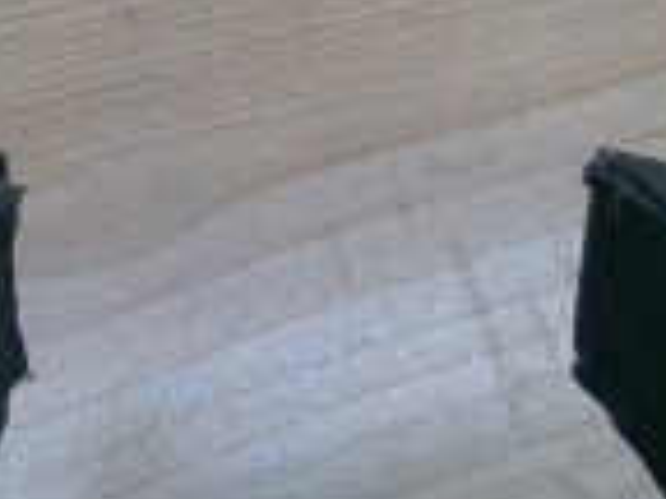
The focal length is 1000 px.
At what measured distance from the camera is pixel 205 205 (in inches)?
6.55

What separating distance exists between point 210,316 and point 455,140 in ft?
0.17

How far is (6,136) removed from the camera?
6.59 inches

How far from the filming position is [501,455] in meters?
0.16

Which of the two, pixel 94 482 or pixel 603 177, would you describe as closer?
pixel 603 177

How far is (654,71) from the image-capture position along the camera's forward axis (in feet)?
0.59

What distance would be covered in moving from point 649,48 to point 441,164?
44 millimetres

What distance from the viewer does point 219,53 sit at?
17.6 cm

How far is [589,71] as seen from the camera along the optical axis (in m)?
0.18

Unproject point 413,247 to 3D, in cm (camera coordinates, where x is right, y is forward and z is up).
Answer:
(1.2, 16.7, 0.1)

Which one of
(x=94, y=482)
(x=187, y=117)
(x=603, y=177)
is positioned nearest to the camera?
(x=603, y=177)

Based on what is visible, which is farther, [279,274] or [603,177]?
[279,274]

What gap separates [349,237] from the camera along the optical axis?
0.17 m

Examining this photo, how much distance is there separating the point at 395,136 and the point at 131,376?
0.06m

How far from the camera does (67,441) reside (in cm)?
15.2

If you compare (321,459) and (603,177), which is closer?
(603,177)

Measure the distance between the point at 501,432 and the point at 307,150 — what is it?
0.179 feet

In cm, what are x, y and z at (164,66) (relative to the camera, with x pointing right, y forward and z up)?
(-3.0, 17.4, 3.3)

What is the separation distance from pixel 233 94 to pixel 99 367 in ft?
0.17

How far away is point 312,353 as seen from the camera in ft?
0.53

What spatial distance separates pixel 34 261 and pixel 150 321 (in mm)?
22

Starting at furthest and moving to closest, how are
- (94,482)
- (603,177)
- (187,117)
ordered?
(187,117)
(94,482)
(603,177)

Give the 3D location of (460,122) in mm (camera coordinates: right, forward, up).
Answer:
(21, 175, 22)
